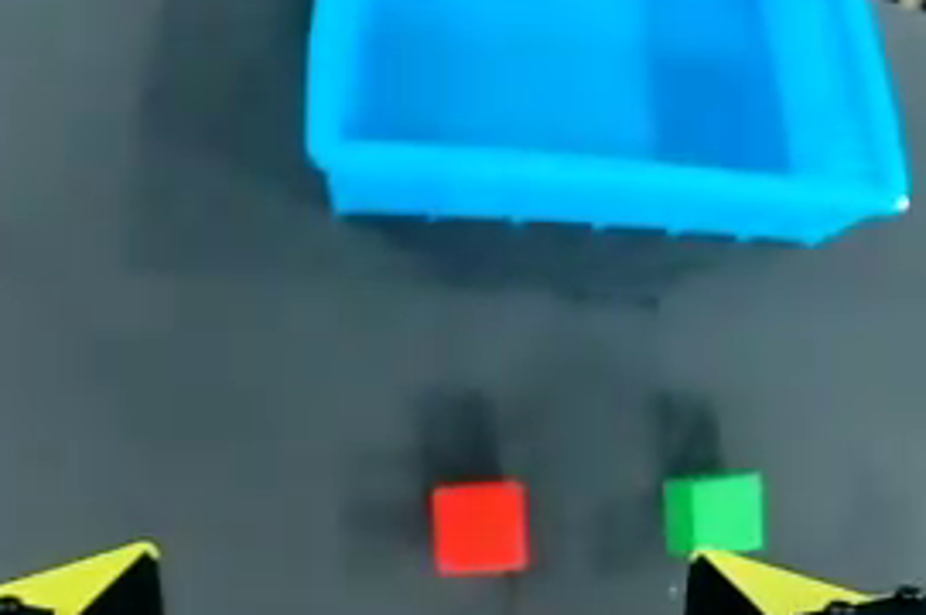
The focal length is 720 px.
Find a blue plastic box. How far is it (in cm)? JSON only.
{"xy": [579, 22], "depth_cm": 31.6}
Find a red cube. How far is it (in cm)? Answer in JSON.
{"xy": [480, 517], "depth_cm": 24.2}
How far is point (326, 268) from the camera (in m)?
0.284
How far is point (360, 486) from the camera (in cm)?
26.8
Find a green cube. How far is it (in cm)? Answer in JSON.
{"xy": [715, 514], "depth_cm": 24.7}
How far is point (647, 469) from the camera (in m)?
0.278
